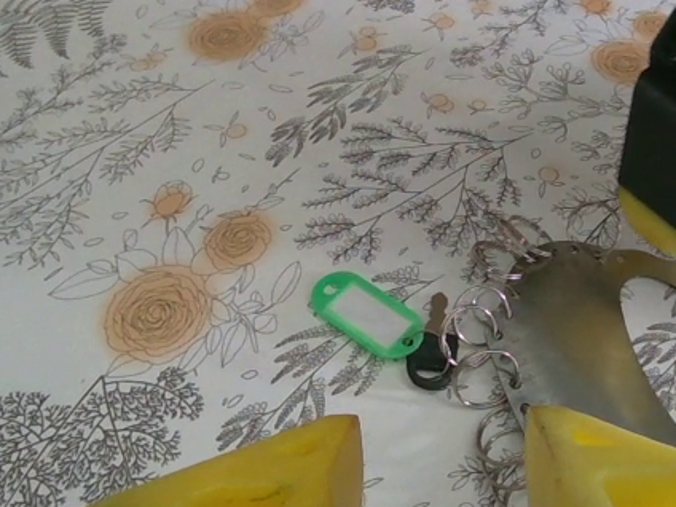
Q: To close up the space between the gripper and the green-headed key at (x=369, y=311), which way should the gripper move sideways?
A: Left.
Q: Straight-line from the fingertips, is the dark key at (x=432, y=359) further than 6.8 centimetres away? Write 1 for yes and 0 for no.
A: 1
